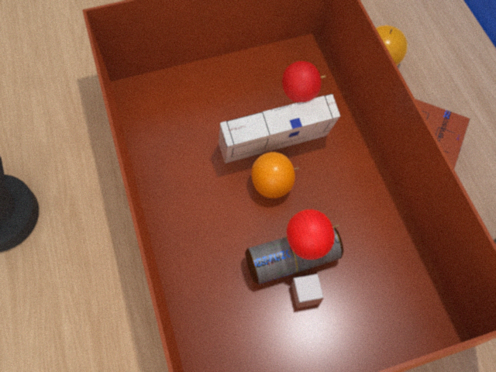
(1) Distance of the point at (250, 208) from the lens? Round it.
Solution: 81 cm
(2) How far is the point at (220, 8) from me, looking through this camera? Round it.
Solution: 84 cm
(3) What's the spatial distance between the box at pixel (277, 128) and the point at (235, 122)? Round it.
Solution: 6 cm
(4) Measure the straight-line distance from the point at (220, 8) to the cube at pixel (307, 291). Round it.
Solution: 47 cm
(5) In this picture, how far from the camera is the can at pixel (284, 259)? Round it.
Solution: 72 cm
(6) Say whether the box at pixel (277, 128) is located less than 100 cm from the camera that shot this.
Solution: yep
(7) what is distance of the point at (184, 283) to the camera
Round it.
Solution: 76 cm
